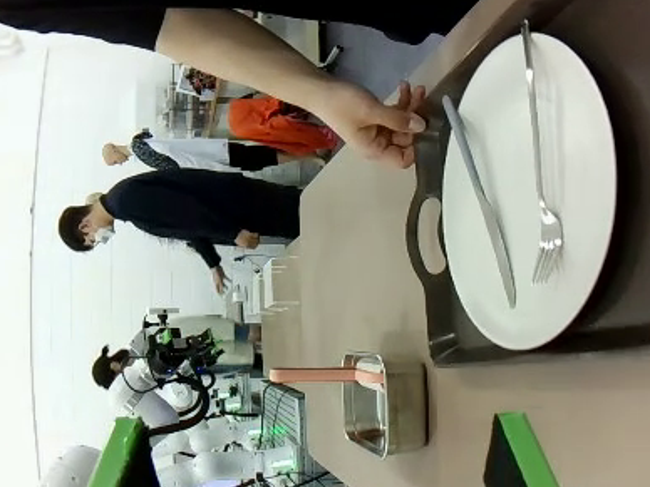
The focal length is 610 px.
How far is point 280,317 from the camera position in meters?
2.37

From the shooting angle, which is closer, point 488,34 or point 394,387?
point 488,34

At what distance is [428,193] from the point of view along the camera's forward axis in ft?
2.21

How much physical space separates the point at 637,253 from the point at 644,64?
0.417 ft

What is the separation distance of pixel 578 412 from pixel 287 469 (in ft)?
6.22

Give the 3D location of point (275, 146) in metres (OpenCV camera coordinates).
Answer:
(-0.341, -0.672, 4.154)

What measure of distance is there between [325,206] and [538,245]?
72.3cm

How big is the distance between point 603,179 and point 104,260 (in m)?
4.25

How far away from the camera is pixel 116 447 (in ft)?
0.40

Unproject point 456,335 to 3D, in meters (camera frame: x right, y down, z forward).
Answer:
(0.138, 0.096, 0.624)

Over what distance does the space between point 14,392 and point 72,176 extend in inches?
64.89

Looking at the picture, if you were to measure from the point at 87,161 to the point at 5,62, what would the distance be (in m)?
1.01

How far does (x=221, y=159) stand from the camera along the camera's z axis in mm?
4490

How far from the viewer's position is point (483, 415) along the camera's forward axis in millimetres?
571

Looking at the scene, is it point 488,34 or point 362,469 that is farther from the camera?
point 362,469

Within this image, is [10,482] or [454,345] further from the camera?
[10,482]

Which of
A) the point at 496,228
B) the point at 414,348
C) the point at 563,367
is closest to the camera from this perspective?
the point at 563,367

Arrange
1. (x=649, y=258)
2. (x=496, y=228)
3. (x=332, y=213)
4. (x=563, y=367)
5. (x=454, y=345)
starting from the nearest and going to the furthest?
1. (x=649, y=258)
2. (x=563, y=367)
3. (x=496, y=228)
4. (x=454, y=345)
5. (x=332, y=213)

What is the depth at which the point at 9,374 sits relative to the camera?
13.008ft

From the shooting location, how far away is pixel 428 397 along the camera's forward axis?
2.290 ft

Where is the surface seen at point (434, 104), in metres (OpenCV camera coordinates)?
(0.117, -0.150, 0.635)

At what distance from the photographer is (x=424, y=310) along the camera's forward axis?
687 mm

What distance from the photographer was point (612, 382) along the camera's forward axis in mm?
391
